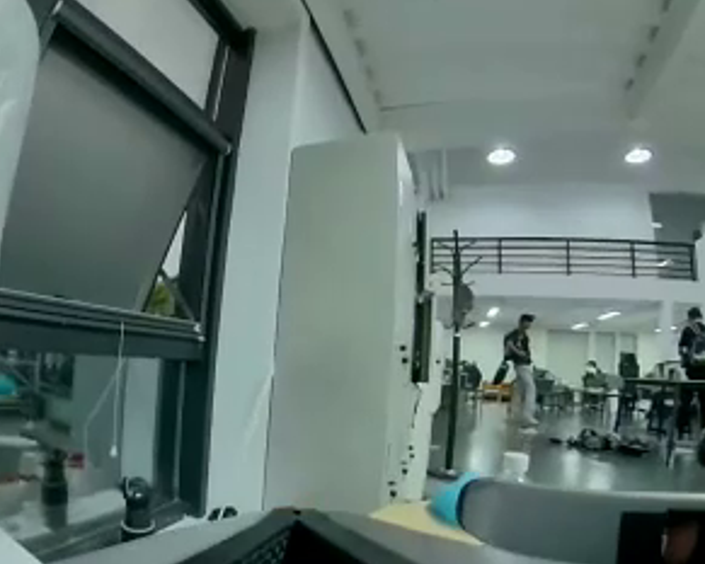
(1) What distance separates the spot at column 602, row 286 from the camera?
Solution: 20.6 feet
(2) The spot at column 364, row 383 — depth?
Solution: 3.8 feet
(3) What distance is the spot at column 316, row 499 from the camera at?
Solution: 3.6 feet
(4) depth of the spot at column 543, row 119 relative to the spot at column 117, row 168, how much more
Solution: 4.6 feet
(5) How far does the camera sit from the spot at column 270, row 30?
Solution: 5.4 feet
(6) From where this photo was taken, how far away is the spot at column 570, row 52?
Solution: 6.6 feet
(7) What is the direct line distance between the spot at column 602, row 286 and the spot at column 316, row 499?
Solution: 23.1 feet
